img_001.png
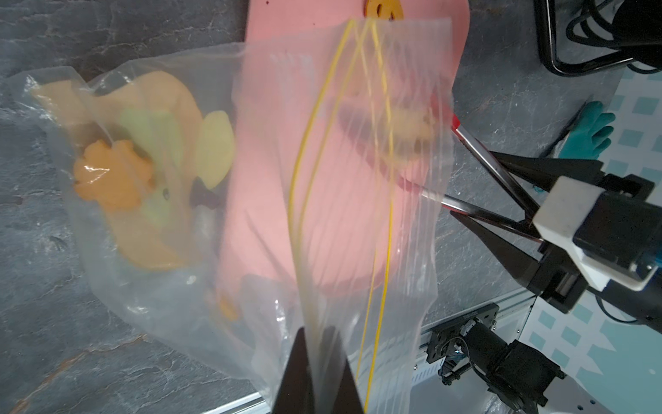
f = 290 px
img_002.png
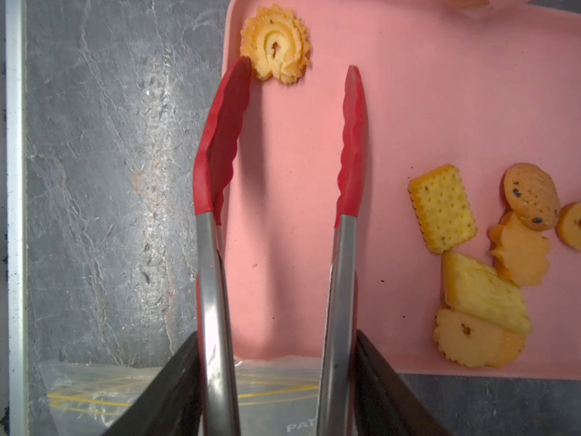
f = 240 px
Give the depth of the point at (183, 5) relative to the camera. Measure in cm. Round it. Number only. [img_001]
16
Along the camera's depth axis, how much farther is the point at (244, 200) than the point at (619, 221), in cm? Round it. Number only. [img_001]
6
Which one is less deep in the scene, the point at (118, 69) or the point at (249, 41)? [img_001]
point at (118, 69)
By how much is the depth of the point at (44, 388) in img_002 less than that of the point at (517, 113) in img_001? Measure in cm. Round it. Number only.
27
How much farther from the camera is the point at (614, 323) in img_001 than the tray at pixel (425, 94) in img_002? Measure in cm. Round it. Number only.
49
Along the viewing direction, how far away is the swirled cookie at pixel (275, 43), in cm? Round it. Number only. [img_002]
14
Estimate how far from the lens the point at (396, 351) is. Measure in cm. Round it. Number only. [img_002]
18
